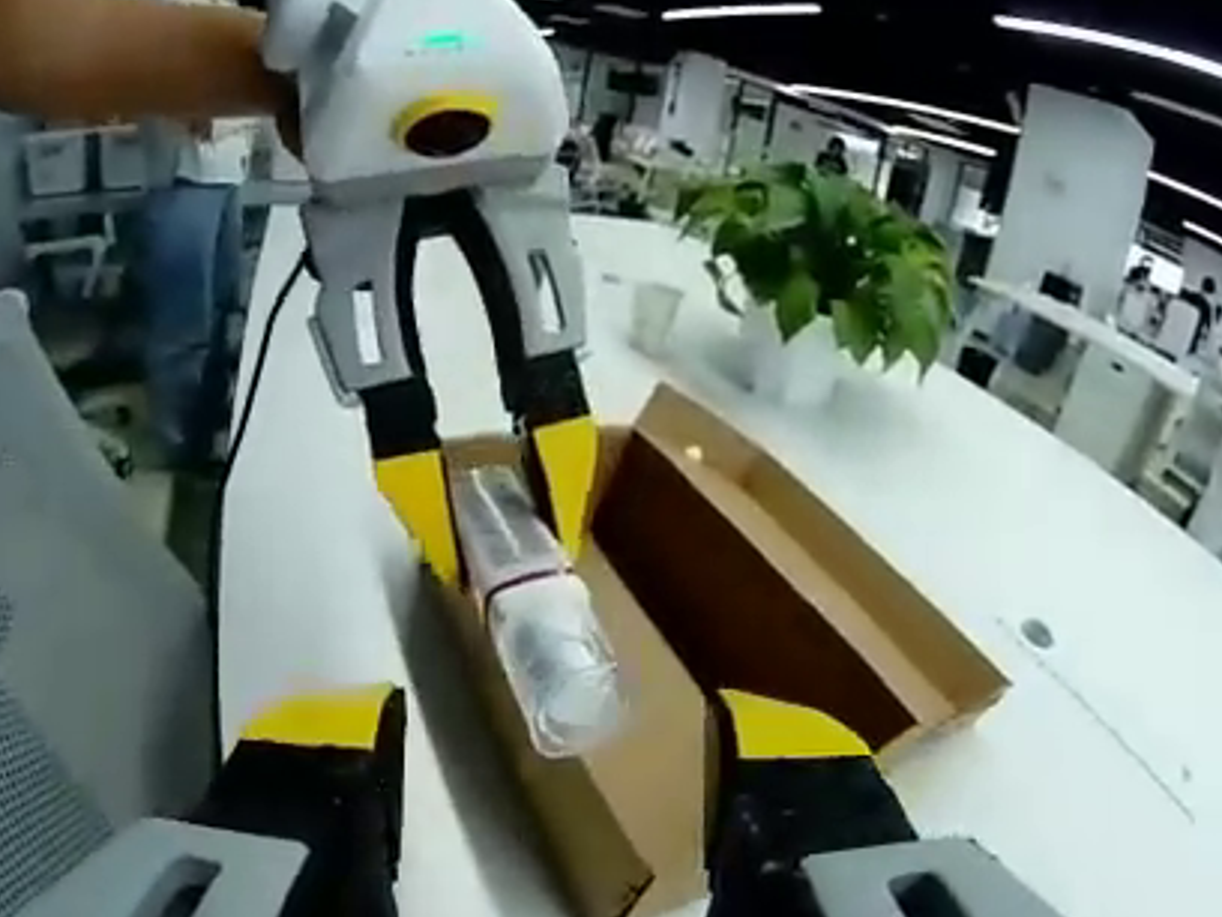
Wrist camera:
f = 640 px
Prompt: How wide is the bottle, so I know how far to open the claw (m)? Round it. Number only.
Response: 0.03

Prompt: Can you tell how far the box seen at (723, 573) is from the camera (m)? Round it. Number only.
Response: 0.36

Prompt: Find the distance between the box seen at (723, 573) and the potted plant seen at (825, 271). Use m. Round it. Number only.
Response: 0.43

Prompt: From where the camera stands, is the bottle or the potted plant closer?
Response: bottle

